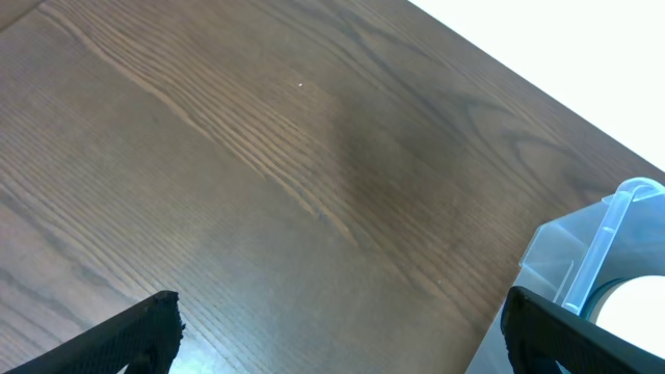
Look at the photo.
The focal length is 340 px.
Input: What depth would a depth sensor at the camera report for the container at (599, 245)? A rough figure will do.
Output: Looks like 29 cm.
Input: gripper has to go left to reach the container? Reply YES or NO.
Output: NO
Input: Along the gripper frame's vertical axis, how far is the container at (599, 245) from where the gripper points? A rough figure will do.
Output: Move 10 cm down.
